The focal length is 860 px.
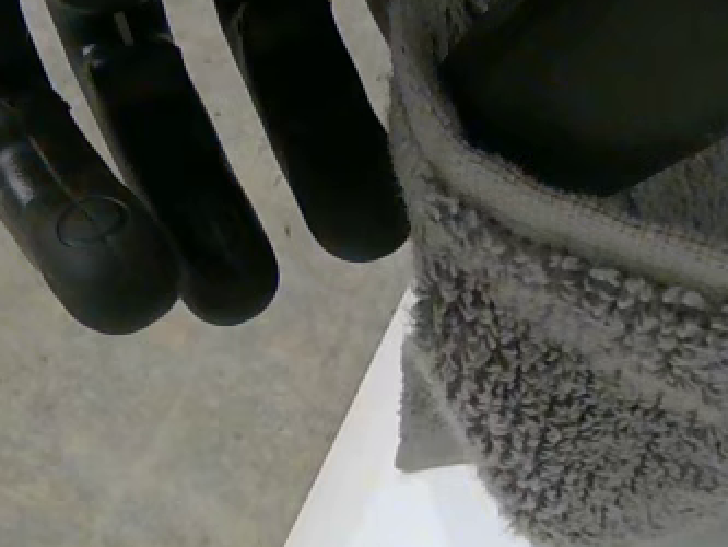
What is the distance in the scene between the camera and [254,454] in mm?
639

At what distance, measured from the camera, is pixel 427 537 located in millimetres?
391

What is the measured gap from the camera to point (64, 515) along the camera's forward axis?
619mm

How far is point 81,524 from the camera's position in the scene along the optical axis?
62.1 cm

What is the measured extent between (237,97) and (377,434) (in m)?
0.260

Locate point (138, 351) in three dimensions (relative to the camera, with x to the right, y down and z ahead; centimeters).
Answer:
(-16.4, 5.7, 62.1)

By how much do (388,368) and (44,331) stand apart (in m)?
0.246

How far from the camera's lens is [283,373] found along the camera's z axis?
639 mm

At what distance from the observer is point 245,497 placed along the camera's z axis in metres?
0.640

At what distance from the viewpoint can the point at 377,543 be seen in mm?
451

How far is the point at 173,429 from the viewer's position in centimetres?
62.8

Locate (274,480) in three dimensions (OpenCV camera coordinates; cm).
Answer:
(-6.8, 15.7, 64.2)

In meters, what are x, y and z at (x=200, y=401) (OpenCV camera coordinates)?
(-0.121, 0.095, 0.630)

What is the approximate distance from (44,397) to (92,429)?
4.1 centimetres

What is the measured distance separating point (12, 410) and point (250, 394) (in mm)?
170

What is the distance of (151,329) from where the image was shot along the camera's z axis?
0.621 meters

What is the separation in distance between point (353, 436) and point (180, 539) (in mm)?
161

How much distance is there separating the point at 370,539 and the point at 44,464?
27.9 centimetres
